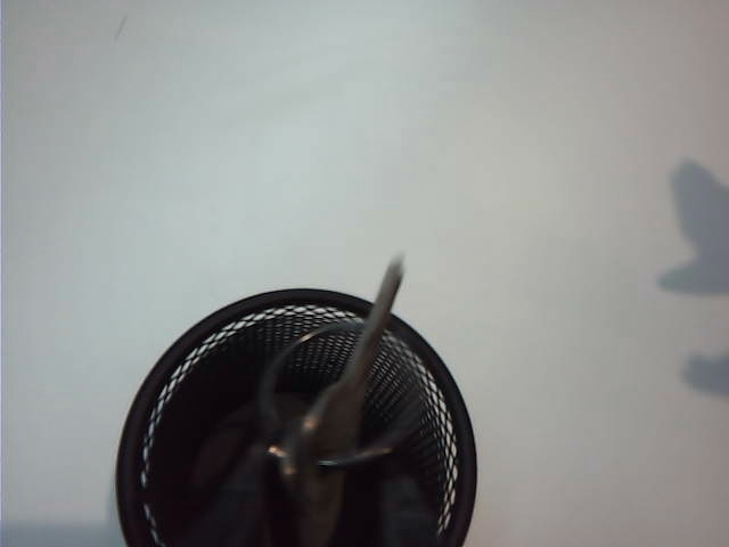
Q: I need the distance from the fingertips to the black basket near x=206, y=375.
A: Measured at the fingertips, my distance to the black basket is 72 mm.
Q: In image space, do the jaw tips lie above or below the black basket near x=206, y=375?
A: In the image, the jaw tips are below the black basket near x=206, y=375.
